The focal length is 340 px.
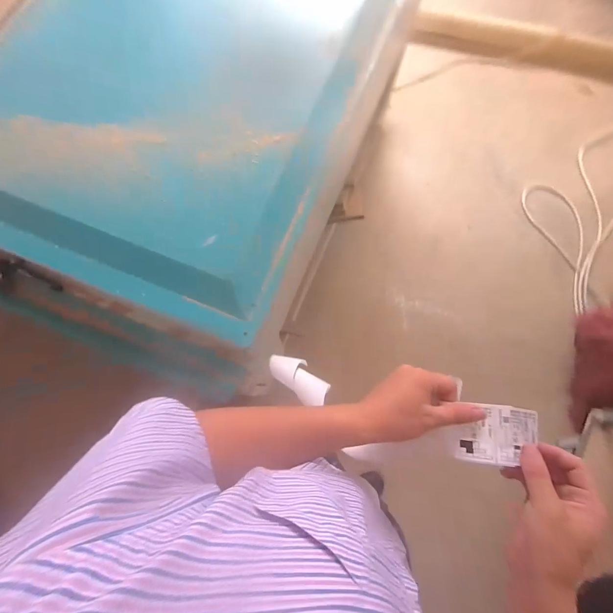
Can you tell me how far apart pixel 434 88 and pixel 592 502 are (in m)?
1.81

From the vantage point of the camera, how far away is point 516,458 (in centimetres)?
36.3

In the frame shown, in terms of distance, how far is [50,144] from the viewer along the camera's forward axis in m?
0.61

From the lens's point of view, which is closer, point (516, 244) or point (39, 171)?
point (39, 171)

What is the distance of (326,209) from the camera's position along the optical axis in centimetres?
96.0

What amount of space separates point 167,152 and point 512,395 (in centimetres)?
179.2

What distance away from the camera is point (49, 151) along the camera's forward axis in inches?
24.01

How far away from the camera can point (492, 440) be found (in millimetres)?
368

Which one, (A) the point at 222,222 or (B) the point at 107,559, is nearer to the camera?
(B) the point at 107,559

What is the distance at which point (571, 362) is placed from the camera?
4.934 feet

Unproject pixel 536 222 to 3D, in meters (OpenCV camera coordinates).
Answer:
(1.104, -0.405, 1.615)

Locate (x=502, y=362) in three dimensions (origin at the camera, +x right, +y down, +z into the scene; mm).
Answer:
(966, 274, 1657)

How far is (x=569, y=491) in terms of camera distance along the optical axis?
0.34 metres

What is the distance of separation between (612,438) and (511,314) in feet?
2.03

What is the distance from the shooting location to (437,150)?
5.418ft

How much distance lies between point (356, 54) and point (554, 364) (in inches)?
61.51

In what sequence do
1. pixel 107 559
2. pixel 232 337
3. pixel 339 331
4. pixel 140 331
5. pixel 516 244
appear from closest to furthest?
pixel 107 559 → pixel 232 337 → pixel 140 331 → pixel 339 331 → pixel 516 244

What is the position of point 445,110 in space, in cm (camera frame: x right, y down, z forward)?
(66.8, -94.0, 161.3)

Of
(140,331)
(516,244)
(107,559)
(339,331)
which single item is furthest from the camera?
(516,244)

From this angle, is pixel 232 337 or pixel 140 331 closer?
pixel 232 337

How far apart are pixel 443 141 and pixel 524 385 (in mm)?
1249

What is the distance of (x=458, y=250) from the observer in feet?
5.51

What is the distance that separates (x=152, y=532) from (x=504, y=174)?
1925 millimetres
